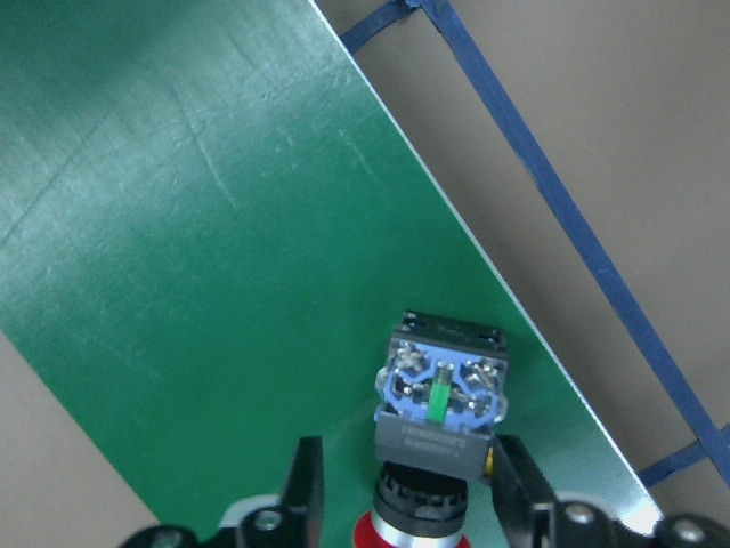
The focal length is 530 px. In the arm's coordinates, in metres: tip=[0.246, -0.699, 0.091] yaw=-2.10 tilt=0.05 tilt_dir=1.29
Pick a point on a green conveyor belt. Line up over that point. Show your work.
Green conveyor belt: at (224, 223)
Going straight down, the gripper lands at: (406, 465)
Offset right in the picture ~ -0.057 m
Offset up in the picture ~ 0.073 m
Picture right, in the arm's axes = (cos(yaw), sin(yaw)) = (cos(-2.10), sin(-2.10)) = (-0.505, -0.863)
Picture up, in the arm's axes = (-sin(yaw), cos(yaw)) = (0.863, -0.505)
Move = offset right * picture right + offset up * picture up = -0.057 * (-0.505, -0.863) + 0.073 * (0.863, -0.505) = (0.092, 0.012) m
Target = tip + move = (0.246, -0.699) + (0.092, 0.012) = (0.338, -0.687) m
Length of the move = sqrt(0.092**2 + 0.012**2) = 0.093 m
Lined up to begin with (within 0.02 m)? 0.093 >= 0.02, so no
